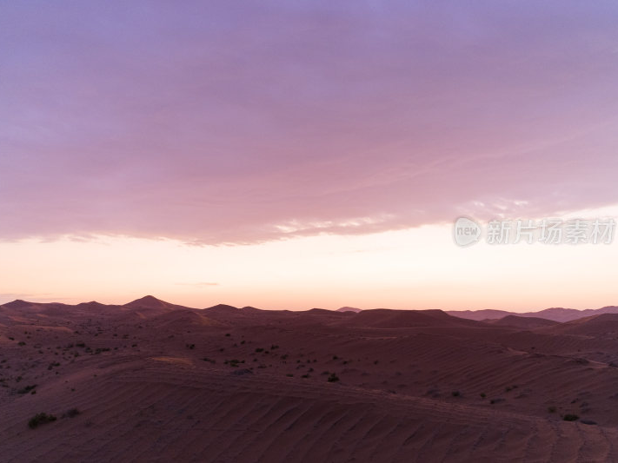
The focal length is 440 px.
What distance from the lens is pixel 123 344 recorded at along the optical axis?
89.3 feet

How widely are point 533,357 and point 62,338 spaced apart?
31217 mm

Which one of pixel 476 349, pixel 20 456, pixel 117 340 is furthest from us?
pixel 117 340

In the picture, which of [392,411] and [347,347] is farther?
[347,347]

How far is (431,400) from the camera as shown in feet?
39.4

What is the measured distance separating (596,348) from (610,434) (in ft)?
62.3

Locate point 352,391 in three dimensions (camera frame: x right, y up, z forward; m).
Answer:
(1.03, -3.83, 10.61)

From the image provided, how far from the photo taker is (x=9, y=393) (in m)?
15.0

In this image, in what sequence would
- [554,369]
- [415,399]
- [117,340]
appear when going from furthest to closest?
[117,340]
[554,369]
[415,399]

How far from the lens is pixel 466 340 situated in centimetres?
2232

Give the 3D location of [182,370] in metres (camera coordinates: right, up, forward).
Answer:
(-3.56, -3.94, 12.42)

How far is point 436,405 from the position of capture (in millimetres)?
10154

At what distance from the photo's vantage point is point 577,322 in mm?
42570

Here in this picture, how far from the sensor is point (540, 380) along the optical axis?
595 inches

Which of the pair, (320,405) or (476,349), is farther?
(476,349)

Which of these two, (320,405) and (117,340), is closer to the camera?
(320,405)

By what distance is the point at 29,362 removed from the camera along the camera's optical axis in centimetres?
2169

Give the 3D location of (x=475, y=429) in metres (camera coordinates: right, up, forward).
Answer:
(3.13, -3.74, 8.42)

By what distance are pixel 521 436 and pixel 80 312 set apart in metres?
75.1

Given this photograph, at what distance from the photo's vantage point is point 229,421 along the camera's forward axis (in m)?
9.03

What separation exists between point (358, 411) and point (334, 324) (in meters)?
34.5

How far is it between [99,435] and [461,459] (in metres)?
6.83

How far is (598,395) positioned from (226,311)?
65260mm
